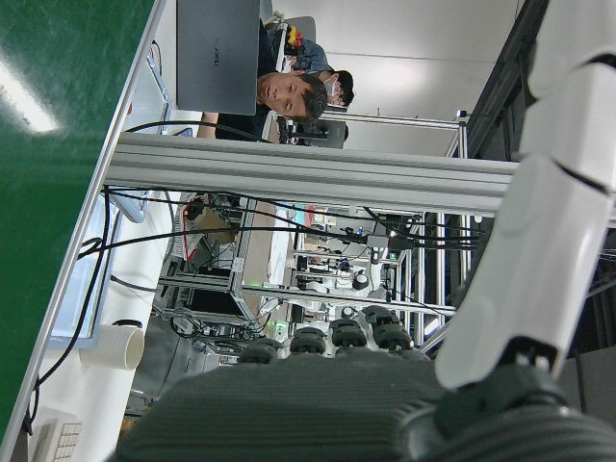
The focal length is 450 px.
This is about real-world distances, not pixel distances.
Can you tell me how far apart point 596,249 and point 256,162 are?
0.481m

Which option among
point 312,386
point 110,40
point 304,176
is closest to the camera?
point 312,386

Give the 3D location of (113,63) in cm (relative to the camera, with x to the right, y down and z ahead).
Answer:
(-16.4, -14.4, 37.3)

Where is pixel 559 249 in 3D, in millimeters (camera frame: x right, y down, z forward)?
(38, 2, 67)

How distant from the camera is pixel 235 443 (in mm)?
74

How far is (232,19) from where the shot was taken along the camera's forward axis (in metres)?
1.167

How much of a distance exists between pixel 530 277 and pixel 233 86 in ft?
4.055

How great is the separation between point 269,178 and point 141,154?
0.514 feet

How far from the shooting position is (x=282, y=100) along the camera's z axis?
1.685m

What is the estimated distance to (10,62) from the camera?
10.14 inches

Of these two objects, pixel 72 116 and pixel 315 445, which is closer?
pixel 315 445

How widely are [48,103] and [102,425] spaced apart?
3.038 feet

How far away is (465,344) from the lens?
73 millimetres

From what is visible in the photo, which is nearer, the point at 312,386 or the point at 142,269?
the point at 312,386

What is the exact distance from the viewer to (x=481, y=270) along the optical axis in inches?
2.97

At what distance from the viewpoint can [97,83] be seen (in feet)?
1.156

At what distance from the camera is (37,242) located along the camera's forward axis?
0.297m

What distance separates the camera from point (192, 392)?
8.7cm

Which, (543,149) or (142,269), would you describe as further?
(142,269)

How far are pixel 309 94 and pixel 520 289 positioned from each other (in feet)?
5.515

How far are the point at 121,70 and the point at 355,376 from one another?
386mm

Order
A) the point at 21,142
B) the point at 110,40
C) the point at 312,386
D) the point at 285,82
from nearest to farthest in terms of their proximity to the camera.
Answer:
the point at 312,386
the point at 21,142
the point at 110,40
the point at 285,82

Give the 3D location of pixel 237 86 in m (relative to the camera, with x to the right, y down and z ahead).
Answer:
(-0.195, -0.401, 1.207)
